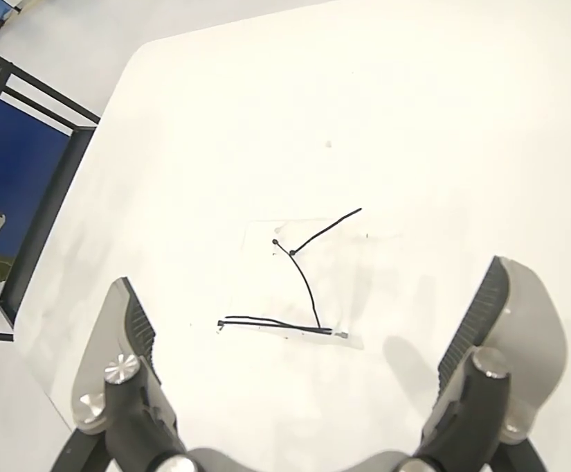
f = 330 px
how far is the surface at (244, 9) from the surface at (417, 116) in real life Best guess: 195.4 cm.
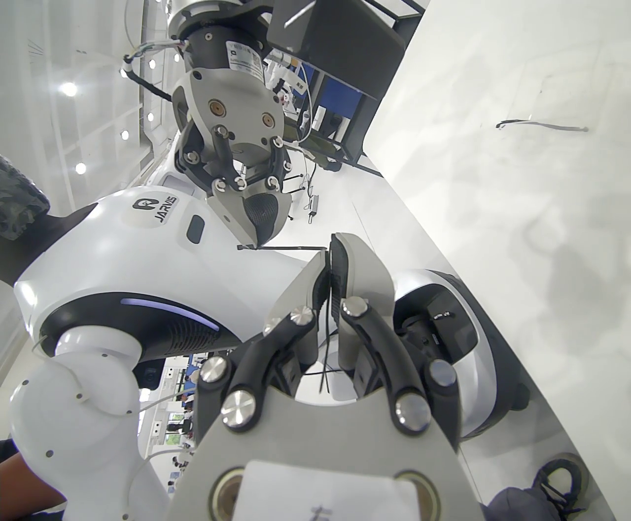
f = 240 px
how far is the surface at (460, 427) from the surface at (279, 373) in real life Best guess: 5.2 cm.
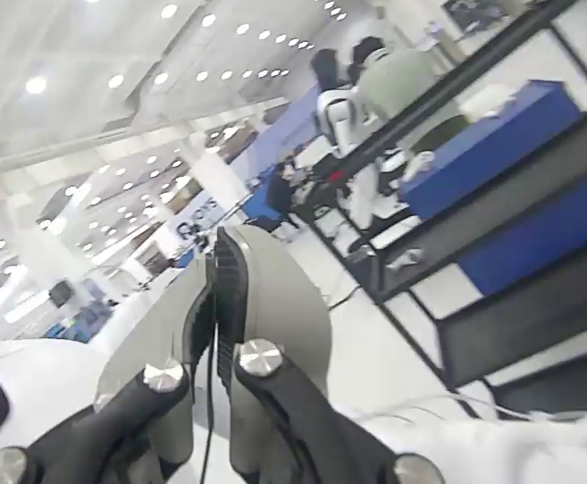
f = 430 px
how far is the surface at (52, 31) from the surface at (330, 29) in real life Best guess: 445.7 cm.
